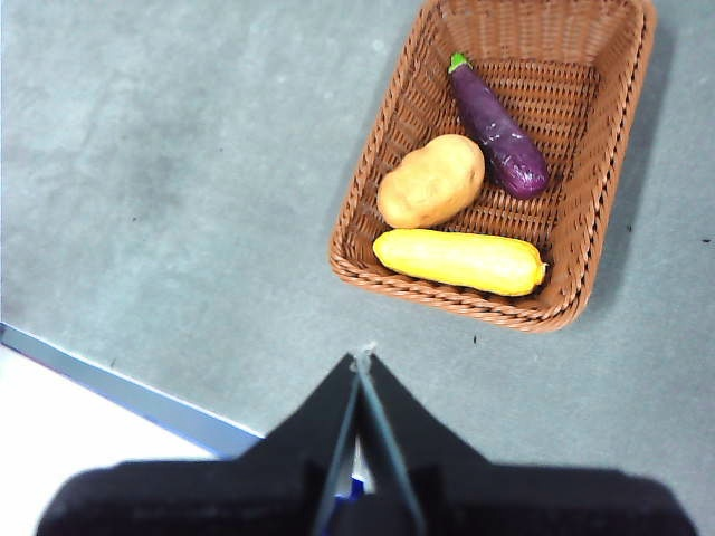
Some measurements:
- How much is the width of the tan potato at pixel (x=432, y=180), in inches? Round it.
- 2in.
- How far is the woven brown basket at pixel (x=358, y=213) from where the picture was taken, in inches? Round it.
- 16in.
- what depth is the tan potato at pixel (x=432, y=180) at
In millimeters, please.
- 381mm.
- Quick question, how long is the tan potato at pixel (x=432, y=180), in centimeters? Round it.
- 9cm.
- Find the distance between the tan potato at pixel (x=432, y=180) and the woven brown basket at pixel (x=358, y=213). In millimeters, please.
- 65mm.
